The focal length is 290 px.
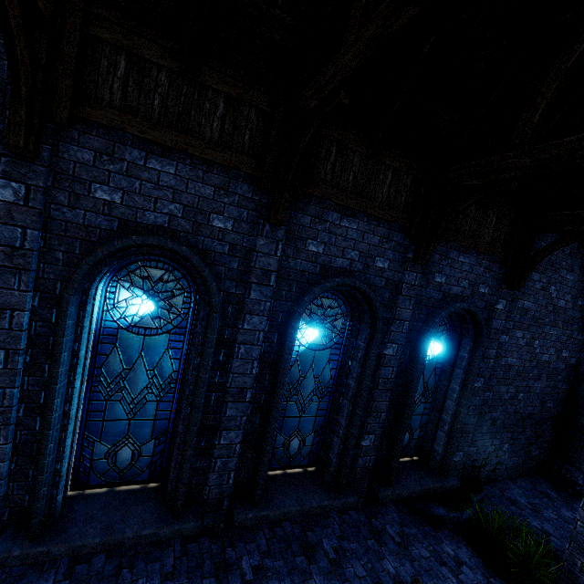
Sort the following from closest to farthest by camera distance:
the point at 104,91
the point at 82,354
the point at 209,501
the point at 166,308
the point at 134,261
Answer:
the point at 104,91 < the point at 82,354 < the point at 134,261 < the point at 166,308 < the point at 209,501

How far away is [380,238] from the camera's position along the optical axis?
17.5 feet

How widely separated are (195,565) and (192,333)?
11.5 feet

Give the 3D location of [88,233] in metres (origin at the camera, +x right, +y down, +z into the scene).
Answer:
(-2.53, -0.73, 3.64)

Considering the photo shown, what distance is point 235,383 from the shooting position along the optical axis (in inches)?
183

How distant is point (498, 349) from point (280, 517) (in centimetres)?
629

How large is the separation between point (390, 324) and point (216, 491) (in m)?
4.25

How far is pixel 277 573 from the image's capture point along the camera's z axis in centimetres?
457

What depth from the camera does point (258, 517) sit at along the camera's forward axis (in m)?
4.87

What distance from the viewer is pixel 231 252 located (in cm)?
436

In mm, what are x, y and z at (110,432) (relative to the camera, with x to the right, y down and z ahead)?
(-2787, 2155, 4492)

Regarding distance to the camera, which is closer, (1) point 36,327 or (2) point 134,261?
(1) point 36,327

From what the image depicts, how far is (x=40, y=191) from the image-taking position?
3.35 m

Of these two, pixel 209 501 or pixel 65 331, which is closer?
pixel 65 331

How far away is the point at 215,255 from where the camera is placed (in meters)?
4.27

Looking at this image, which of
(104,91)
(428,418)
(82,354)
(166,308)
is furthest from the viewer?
(428,418)

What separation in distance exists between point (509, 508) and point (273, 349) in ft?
25.0

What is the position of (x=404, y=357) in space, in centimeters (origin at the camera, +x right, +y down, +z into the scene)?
(234, 136, 607)

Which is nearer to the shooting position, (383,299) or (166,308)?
(166,308)

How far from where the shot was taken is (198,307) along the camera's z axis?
460cm

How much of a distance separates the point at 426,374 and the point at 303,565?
4.51 metres

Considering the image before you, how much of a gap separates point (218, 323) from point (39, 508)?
317 centimetres

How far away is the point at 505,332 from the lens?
7250 millimetres
